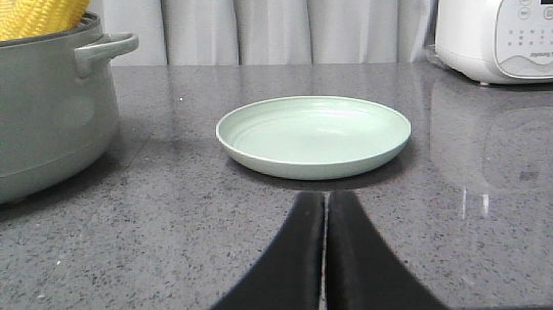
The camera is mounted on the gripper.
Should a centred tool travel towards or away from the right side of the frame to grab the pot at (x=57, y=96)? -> Away from
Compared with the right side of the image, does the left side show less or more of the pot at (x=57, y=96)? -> More
